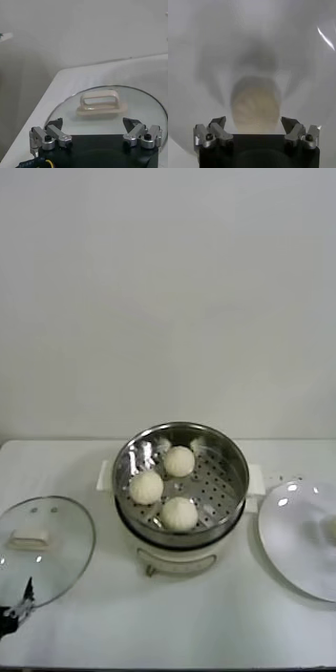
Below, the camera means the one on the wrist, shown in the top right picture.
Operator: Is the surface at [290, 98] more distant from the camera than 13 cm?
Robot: yes
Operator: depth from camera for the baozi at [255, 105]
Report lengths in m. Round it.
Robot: About 0.25 m.
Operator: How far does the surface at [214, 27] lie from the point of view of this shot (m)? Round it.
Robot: Approximately 0.23 m.
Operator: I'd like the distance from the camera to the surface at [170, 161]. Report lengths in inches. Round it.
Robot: Roughly 10 in.
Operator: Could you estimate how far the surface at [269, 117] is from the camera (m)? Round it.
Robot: 0.26 m from the camera.
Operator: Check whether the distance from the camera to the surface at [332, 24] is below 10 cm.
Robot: no
